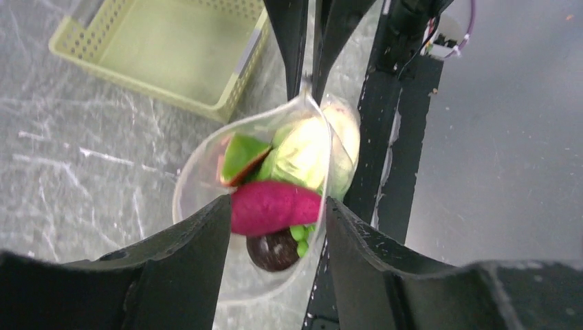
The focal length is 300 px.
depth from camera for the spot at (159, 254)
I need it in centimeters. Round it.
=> 8cm
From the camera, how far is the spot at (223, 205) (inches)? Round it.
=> 5in
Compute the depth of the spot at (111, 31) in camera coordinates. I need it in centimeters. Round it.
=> 53cm
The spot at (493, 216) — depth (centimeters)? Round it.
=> 46cm
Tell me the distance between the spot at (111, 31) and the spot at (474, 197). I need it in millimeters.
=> 683mm
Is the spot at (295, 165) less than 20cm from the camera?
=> no
